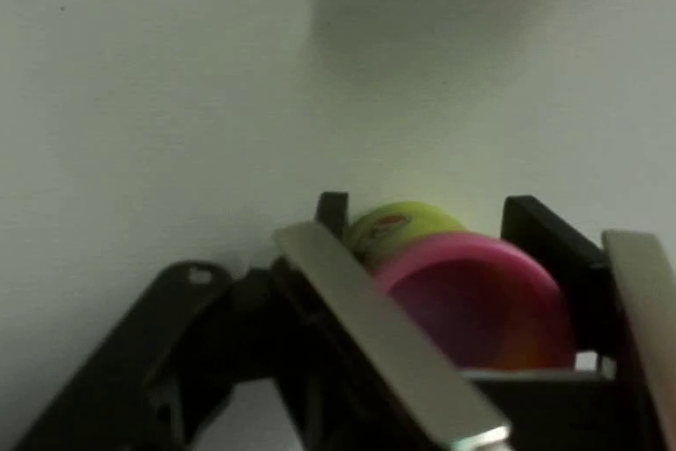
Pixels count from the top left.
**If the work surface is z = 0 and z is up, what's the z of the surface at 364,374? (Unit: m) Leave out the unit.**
0.095

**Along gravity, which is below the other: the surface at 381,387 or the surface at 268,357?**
surface at 268,357

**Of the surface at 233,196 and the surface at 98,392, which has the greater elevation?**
surface at 98,392

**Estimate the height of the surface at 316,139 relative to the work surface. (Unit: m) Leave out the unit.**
0.000

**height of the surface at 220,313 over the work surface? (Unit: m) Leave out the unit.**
0.070

